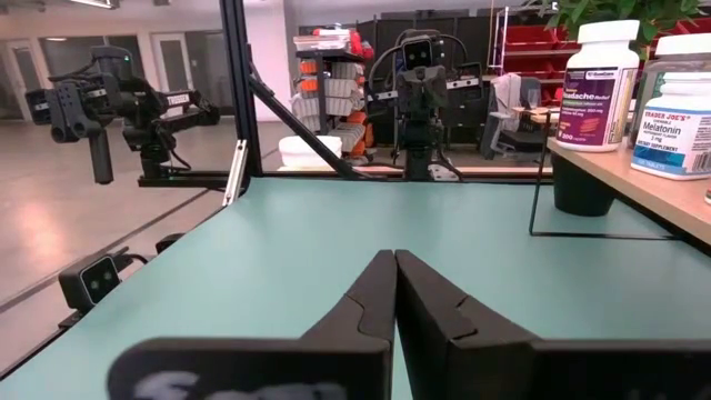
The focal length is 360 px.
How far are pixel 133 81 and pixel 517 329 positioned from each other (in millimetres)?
836

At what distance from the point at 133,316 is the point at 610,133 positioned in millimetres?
536

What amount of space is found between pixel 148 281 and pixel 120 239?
8.055ft

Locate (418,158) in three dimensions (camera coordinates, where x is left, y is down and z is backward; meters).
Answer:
(-0.126, -0.087, -0.739)

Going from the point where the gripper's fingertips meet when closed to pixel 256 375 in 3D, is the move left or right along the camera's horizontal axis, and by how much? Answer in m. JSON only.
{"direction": "left", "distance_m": 0.020}

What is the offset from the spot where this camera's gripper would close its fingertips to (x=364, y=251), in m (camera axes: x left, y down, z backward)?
(0.000, 0.051, -0.386)

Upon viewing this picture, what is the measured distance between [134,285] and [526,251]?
49.8 cm

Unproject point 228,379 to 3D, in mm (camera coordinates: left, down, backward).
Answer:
(13, 18, -35)

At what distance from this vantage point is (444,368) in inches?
2.36

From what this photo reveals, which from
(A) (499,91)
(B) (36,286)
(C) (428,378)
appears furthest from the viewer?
(A) (499,91)

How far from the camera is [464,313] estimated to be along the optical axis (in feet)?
0.215

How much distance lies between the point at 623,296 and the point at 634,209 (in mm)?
298

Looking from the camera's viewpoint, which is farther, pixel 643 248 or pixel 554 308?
pixel 643 248

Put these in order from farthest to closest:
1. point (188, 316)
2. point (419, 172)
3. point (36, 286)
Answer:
1. point (36, 286)
2. point (419, 172)
3. point (188, 316)

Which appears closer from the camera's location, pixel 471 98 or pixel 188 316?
pixel 188 316

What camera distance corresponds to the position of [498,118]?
3.323 m

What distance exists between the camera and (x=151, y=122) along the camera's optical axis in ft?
2.504

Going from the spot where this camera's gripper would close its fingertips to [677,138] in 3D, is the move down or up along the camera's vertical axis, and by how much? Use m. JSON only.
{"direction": "up", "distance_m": 0.069}

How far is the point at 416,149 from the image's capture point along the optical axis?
73.5cm

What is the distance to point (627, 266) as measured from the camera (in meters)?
0.445

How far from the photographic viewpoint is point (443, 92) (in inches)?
21.61

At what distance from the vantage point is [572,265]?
0.450 m

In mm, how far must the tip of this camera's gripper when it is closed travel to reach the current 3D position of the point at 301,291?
322

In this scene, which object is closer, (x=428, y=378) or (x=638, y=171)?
(x=428, y=378)

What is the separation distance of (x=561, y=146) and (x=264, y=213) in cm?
45.8

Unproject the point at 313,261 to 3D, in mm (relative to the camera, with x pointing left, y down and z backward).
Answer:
(57, 80, -472)

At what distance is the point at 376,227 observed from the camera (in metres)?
0.567
